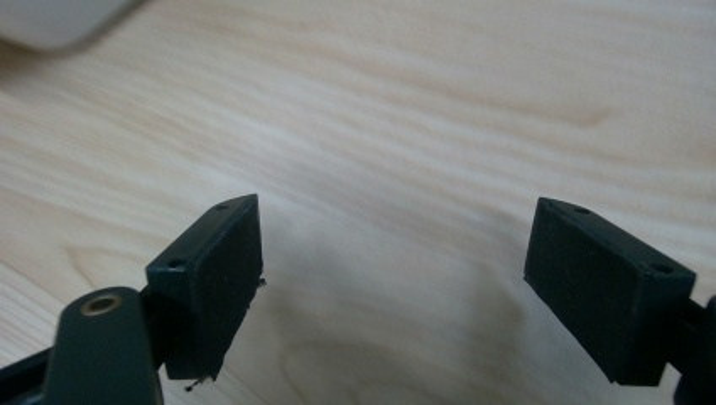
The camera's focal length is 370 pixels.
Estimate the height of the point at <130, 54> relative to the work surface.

It's 0.0 centimetres up.

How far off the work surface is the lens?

It's 11.2 centimetres up.

